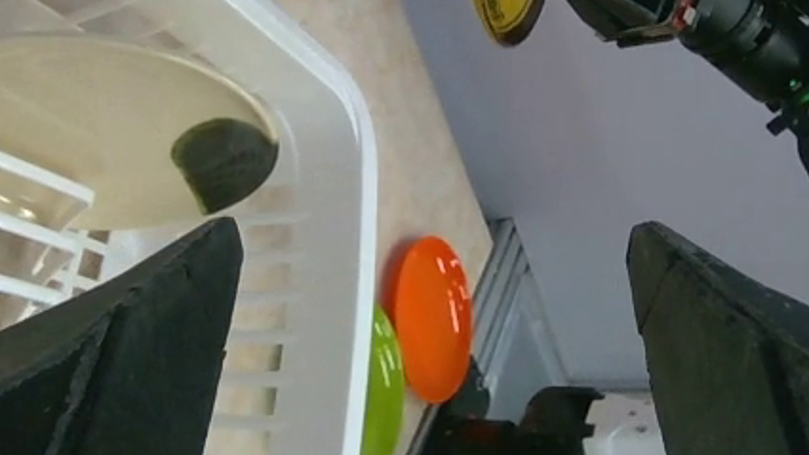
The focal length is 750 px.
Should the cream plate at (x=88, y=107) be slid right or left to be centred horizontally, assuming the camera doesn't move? Right
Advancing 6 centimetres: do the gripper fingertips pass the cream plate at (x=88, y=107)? No
